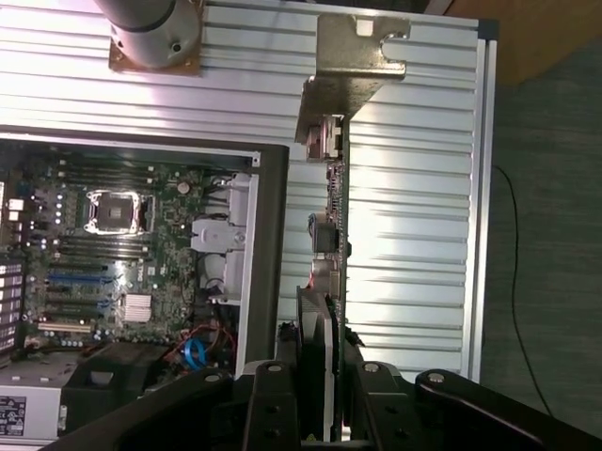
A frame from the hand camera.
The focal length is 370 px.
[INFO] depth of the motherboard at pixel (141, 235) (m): 0.630
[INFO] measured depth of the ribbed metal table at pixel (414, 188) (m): 0.681
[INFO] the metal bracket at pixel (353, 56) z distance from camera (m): 0.100
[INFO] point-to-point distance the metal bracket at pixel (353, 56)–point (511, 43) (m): 1.602
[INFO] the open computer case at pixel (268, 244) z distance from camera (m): 0.492
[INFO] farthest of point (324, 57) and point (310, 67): point (310, 67)
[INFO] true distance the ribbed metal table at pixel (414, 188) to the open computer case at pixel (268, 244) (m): 0.329
